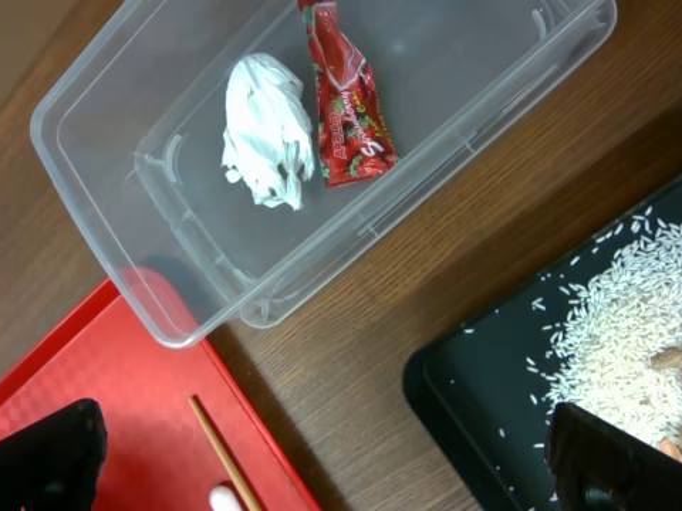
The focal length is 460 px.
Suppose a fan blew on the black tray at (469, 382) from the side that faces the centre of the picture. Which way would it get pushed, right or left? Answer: Right
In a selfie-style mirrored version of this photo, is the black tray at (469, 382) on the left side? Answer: Yes
